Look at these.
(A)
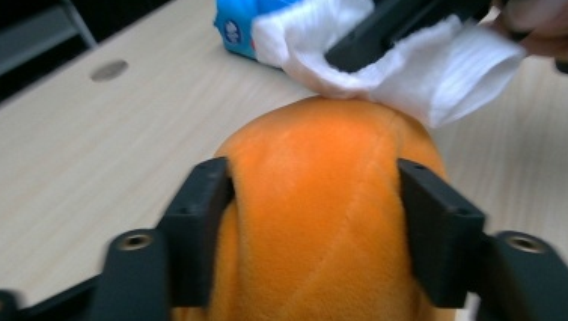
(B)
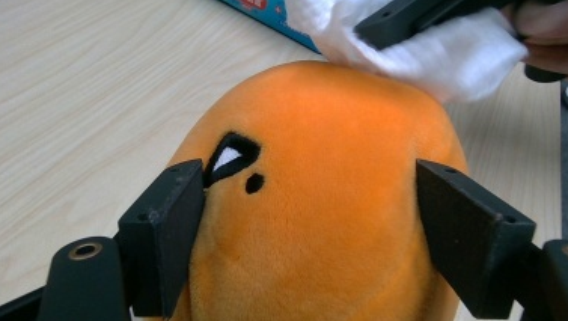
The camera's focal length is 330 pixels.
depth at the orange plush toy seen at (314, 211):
0.085 m
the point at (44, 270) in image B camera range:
0.162 m
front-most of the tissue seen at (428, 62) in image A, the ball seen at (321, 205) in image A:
The ball
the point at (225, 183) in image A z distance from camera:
0.090 m
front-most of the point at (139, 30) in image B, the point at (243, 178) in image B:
The point at (243, 178) in image B
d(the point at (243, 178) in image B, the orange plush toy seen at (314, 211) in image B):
0.022 m
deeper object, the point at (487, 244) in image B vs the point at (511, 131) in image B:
The point at (511, 131) in image B
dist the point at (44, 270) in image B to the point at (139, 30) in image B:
0.224 m
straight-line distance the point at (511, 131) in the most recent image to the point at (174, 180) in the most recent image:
0.262 m
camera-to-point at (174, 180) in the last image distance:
0.082 m
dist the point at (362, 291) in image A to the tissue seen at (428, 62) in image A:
0.084 m
